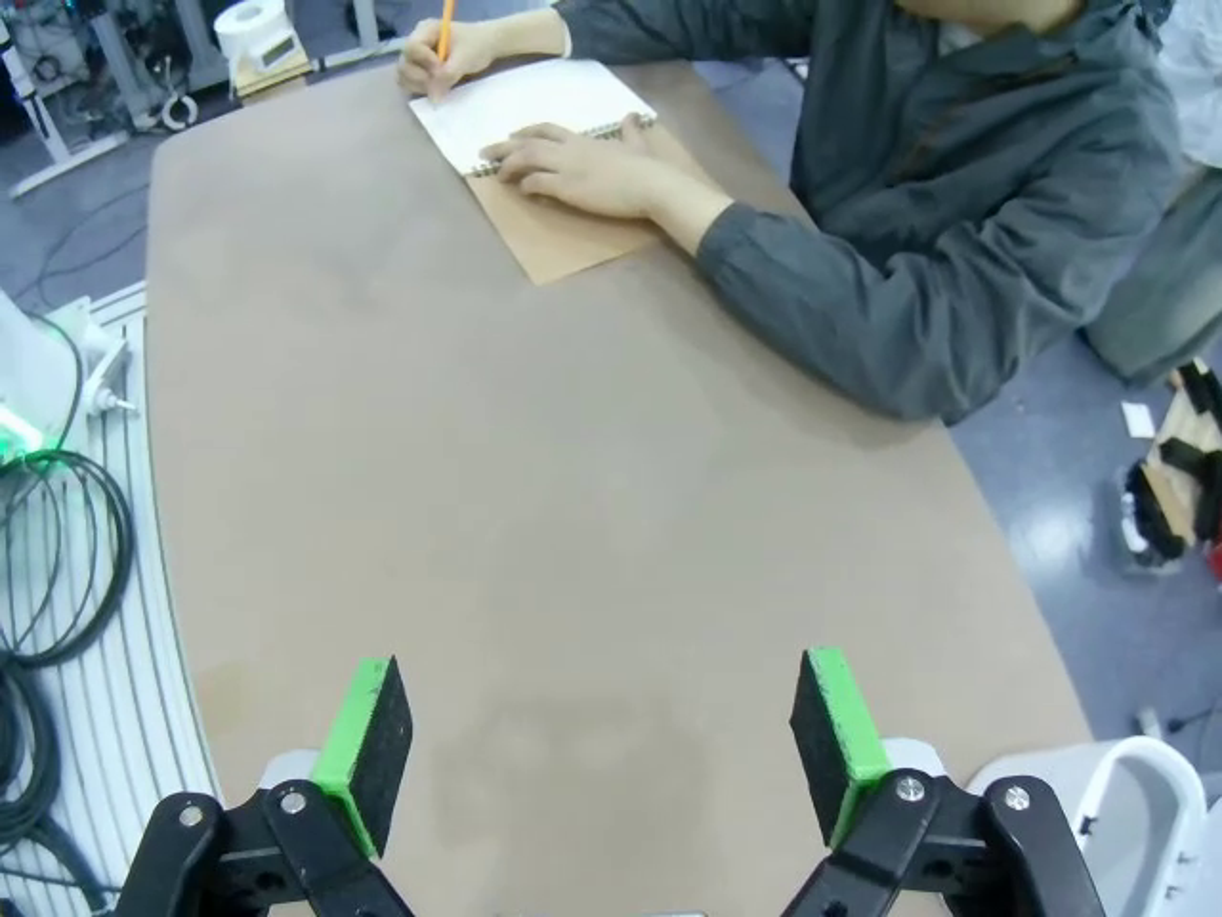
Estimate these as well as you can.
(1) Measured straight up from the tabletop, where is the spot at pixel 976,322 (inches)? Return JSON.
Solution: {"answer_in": 3.8}
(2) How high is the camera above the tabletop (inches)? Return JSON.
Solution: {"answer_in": 17.1}
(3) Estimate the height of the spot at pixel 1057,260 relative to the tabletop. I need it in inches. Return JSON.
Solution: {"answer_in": 6.1}
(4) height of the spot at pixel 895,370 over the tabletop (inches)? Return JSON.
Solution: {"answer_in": 2.3}
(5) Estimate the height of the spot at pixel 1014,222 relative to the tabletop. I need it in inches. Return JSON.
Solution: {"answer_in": 5.6}
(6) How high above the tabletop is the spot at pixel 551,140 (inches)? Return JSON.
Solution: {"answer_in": 1.6}
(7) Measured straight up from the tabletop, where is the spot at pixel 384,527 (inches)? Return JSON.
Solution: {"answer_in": 0.0}
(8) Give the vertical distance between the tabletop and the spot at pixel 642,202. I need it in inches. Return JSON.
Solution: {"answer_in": 1.4}
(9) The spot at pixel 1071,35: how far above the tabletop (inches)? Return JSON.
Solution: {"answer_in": 10.4}
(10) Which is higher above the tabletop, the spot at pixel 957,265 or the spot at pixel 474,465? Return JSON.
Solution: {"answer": "spot at pixel 957,265"}
